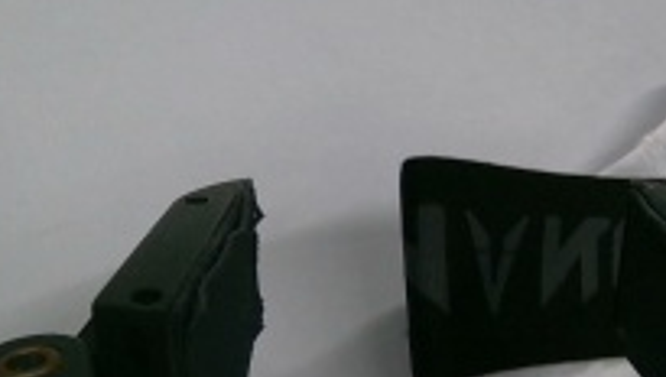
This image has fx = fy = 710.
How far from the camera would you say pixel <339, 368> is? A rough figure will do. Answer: Around 13 cm
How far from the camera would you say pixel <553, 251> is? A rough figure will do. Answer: Around 12 cm
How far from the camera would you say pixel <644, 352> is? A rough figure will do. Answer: Around 9 cm
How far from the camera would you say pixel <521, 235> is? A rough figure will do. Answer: Around 11 cm
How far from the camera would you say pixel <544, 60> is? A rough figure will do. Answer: Around 19 cm
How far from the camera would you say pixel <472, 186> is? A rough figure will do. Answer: Around 11 cm
